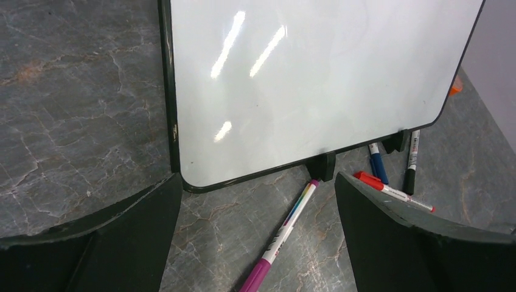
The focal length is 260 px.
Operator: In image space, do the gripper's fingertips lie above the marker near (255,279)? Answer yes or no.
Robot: Yes.
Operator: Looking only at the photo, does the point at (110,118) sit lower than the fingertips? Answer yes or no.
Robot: No.
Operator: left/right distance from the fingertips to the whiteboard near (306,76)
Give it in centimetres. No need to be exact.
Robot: The arm's lateral step to align the jaws with the whiteboard near (306,76) is 4 centimetres right.
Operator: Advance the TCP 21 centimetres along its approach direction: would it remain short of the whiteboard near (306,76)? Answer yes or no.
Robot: No.
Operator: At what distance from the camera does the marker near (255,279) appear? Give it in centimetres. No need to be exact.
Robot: As far as I can tell, the marker near (255,279) is 21 centimetres from the camera.
